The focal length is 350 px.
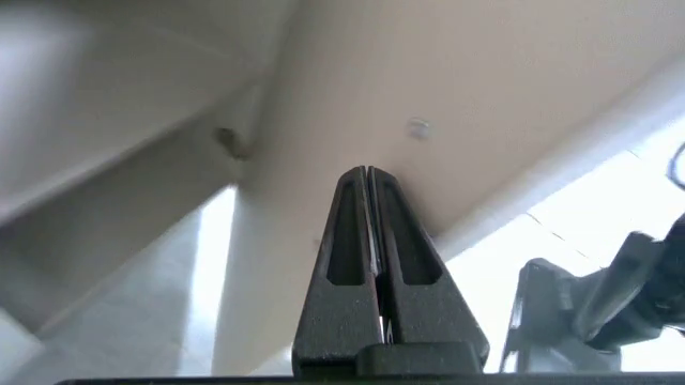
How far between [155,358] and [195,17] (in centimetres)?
56.5

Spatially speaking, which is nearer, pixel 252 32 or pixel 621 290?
pixel 621 290

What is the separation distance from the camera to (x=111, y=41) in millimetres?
422

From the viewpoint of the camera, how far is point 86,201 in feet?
1.879

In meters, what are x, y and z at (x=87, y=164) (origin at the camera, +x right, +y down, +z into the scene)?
(-0.248, -0.030, 0.338)

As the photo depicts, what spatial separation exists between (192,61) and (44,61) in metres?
0.155

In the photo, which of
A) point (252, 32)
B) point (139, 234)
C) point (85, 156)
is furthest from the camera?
point (139, 234)

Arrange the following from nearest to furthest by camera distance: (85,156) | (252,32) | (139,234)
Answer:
(85,156) < (252,32) < (139,234)

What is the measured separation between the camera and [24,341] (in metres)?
0.437

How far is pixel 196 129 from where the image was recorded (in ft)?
2.054

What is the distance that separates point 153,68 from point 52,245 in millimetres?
323

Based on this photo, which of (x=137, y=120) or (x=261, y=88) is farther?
(x=261, y=88)

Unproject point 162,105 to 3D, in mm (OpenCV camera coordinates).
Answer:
(-211, -106, 410)

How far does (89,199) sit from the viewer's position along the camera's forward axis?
0.577 metres

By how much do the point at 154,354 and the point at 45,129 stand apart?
447 mm

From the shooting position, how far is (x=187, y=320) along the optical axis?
0.666 m

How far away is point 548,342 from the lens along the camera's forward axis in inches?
14.94

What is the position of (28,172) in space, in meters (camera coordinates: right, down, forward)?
(-0.282, -0.020, 0.311)

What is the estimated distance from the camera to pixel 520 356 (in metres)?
0.375

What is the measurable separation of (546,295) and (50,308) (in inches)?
25.88

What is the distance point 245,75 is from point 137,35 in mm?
139

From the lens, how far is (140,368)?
59.7 centimetres

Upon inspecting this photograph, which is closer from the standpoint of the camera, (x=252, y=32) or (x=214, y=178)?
(x=252, y=32)
